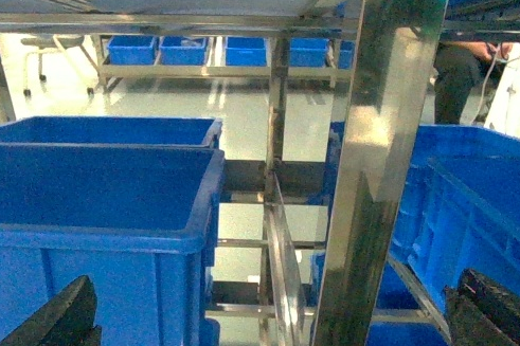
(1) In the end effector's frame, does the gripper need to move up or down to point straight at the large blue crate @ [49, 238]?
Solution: down
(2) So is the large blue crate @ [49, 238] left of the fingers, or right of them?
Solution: left
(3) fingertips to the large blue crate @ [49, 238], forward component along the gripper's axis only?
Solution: 20.9 centimetres
